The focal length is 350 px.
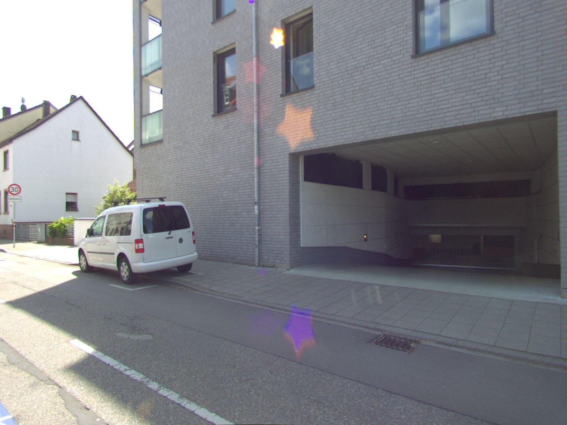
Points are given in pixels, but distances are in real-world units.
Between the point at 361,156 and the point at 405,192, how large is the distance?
8927 millimetres

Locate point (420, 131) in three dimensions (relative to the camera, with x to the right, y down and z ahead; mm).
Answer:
(2797, -1616, 7471)

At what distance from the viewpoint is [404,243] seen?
1959cm

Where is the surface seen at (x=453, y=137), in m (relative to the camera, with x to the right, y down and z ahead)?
(4.56, -1.97, 9.93)

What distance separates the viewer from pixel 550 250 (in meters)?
14.3

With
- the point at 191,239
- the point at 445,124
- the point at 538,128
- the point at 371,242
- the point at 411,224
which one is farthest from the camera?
the point at 411,224

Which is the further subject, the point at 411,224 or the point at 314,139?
the point at 411,224

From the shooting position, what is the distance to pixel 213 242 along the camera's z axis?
1094cm

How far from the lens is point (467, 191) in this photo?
20.8 m

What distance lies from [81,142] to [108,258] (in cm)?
2434

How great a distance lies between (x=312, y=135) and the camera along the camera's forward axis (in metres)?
8.82

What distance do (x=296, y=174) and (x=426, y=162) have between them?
711cm

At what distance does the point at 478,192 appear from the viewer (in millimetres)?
20565

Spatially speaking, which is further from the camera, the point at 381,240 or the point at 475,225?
the point at 475,225

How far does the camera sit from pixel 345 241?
11.6m

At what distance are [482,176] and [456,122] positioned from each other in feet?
43.0

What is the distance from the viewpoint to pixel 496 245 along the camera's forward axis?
2753 cm

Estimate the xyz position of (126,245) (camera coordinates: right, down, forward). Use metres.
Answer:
(-3.53, 0.71, 7.71)

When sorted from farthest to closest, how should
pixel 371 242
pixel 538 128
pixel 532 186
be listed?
1. pixel 532 186
2. pixel 371 242
3. pixel 538 128

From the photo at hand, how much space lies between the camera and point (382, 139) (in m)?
8.03

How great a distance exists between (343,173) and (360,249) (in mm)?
2728

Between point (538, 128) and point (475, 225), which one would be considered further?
point (475, 225)

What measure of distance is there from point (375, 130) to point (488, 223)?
15.4 metres
